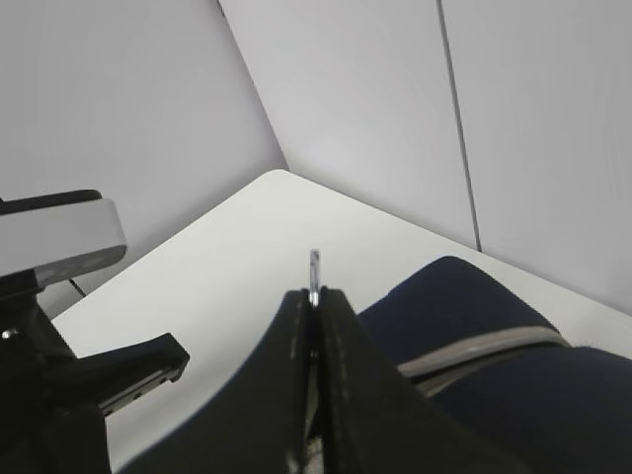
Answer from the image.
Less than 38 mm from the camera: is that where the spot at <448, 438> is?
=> no
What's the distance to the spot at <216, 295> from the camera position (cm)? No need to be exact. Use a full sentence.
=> The distance from the camera to the spot at <216, 295> is 61 cm.
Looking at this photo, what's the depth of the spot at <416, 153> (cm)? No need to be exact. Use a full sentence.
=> From the viewpoint of this photo, the spot at <416, 153> is 52 cm away.
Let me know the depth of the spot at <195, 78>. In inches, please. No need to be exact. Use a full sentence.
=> The spot at <195, 78> appears at a camera distance of 28 in.
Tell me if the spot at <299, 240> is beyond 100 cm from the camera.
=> no
